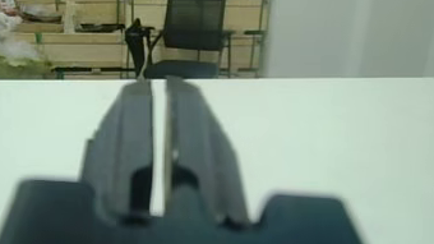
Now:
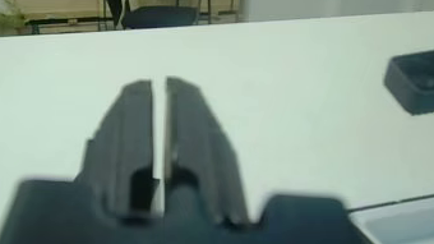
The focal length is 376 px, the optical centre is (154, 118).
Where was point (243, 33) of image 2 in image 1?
[262, 88]
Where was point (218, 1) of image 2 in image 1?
[238, 59]
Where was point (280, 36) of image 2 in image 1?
[302, 93]
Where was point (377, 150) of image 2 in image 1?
[406, 209]
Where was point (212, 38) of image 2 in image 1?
[235, 92]
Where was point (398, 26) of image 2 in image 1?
[421, 89]
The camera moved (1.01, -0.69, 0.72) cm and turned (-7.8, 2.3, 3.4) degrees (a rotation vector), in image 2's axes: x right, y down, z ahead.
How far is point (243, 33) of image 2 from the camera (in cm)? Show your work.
Same point in image 1: (262, 88)
Lens distortion: small
Corrected for the turn = (262, 88) rotated by (7.8, -2.3, -3.4) degrees = (244, 30)
Shift in y = 30 − 33 = -3 px, too small to triangulate
Estimated depth ≈ 64.1 cm
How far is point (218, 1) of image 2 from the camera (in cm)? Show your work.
Same point in image 1: (238, 59)
Lens distortion: small
Corrected for the turn = (238, 59) rotated by (7.8, -2.3, -3.4) degrees = (219, 1)
Shift in x = 219 − 218 = 1 px, too small to triangulate
Estimated depth ≈ 263.6 cm
